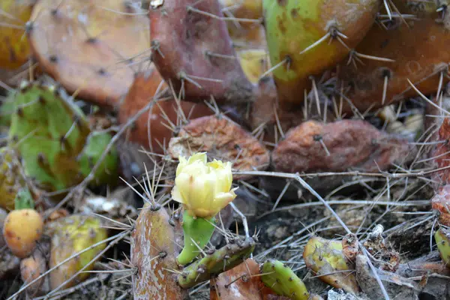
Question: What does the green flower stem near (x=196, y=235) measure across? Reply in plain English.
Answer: Approximately 0.6 inches.

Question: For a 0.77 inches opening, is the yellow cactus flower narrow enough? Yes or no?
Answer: no

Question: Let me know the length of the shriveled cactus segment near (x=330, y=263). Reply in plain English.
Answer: Around 1.8 inches, longest side.

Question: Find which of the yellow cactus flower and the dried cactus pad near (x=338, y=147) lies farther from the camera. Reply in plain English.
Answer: The dried cactus pad is deeper.

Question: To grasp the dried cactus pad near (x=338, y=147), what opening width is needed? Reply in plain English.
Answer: About 1.5 inches across.

